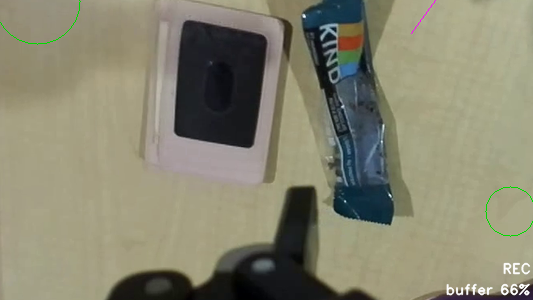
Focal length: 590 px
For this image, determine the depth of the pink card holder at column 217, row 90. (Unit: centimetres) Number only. 38.2
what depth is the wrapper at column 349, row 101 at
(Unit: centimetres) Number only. 35.7
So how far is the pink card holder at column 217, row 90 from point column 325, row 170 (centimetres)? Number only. 8.9
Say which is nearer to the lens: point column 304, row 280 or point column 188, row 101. point column 304, row 280
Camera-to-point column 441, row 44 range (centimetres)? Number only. 35.4
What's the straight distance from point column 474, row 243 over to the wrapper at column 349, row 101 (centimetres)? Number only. 14.2
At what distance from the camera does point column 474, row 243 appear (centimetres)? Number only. 40.1
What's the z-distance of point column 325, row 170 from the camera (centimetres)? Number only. 40.1
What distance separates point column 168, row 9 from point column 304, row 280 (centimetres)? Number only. 29.2
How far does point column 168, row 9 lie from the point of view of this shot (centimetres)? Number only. 37.4
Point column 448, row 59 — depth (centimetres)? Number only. 35.6
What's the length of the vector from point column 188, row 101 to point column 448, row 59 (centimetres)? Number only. 16.6
